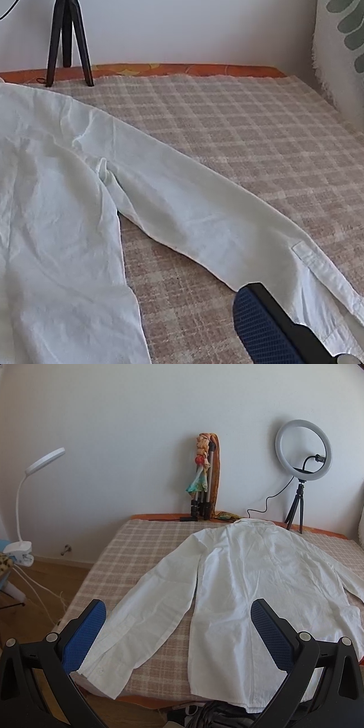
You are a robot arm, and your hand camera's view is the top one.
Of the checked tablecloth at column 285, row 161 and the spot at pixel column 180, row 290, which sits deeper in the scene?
The checked tablecloth at column 285, row 161.
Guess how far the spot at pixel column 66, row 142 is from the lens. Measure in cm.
Around 41.7 centimetres.
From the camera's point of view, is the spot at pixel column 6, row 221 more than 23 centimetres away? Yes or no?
Yes.
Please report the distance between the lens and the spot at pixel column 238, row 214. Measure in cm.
Around 38.2 centimetres.
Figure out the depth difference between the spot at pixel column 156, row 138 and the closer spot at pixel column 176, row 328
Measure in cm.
Around 21.3 centimetres.
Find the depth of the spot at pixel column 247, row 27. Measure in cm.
Around 74.6 centimetres.
